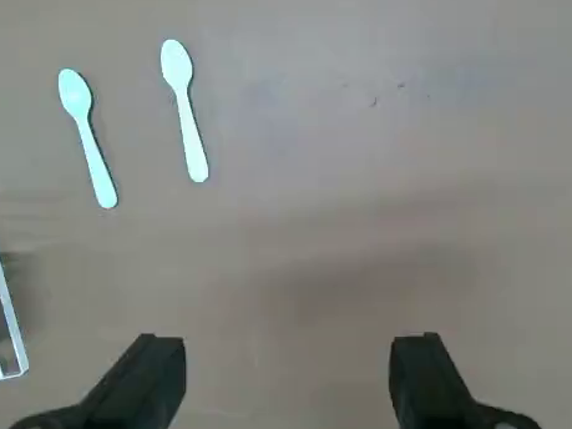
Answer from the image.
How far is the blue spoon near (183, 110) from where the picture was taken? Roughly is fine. 21 inches.
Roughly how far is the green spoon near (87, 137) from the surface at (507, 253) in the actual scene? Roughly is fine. 20 inches.
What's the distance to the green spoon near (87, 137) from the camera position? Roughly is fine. 22 inches.
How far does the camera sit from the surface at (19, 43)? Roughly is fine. 22 inches.
